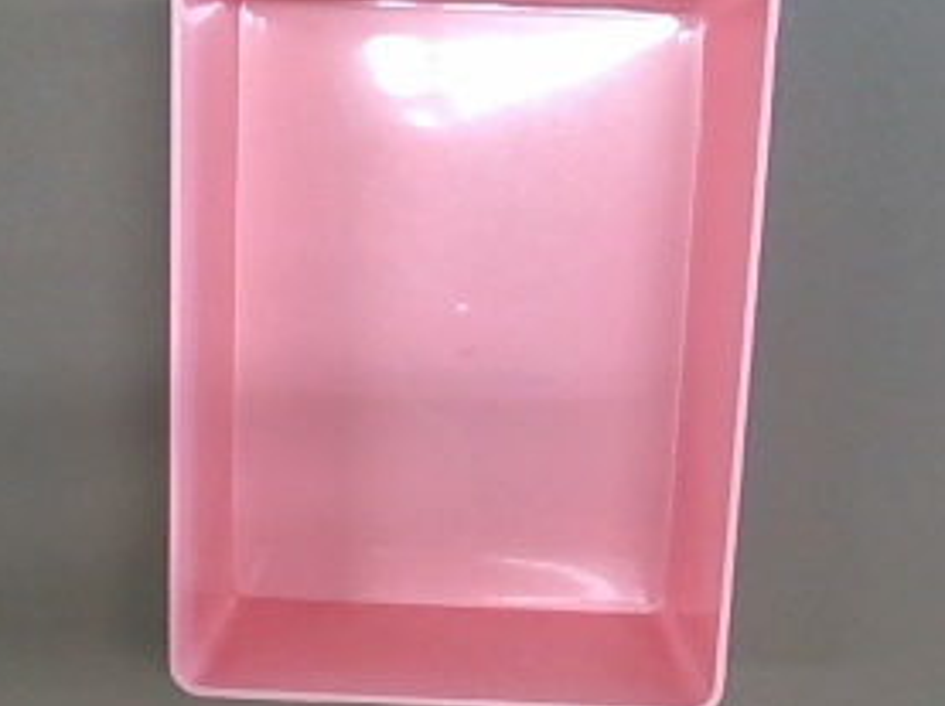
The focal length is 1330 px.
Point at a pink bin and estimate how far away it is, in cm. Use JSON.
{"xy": [472, 165], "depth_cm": 63.0}
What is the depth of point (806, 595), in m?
0.662
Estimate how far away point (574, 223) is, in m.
0.633
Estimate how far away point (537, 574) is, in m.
0.665
